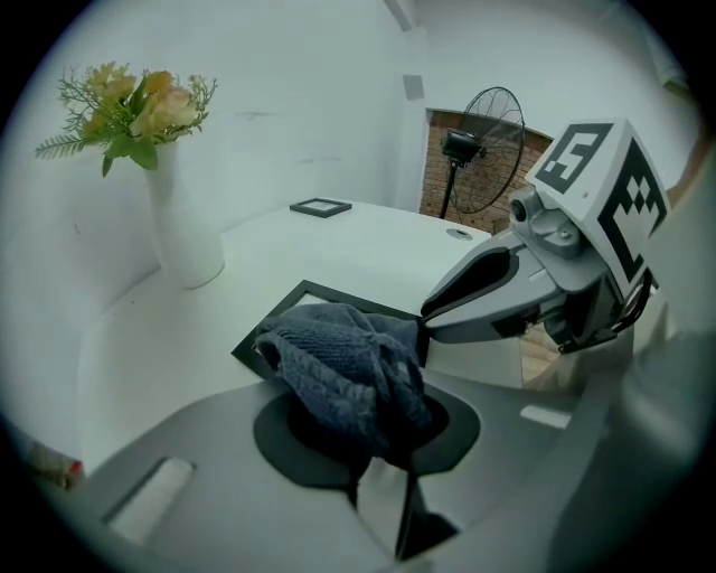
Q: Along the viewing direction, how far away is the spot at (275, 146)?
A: 14.9 inches
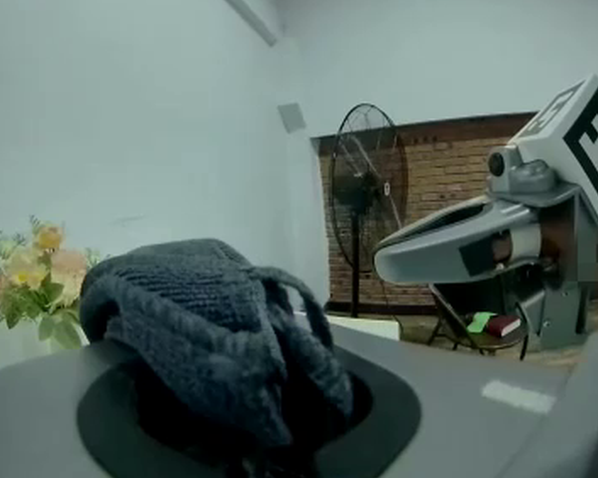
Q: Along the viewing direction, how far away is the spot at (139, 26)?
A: 19.0 inches
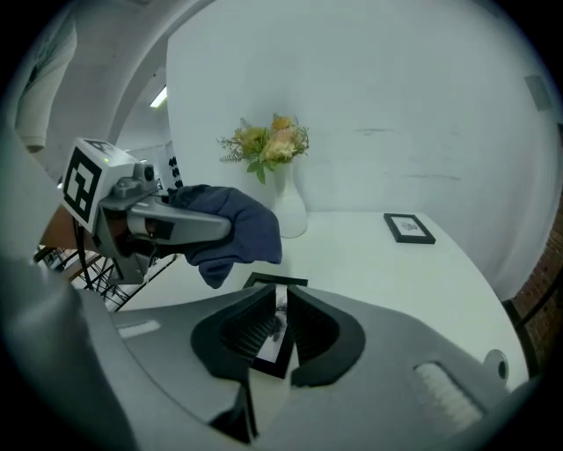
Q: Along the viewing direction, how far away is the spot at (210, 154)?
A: 22.0 inches
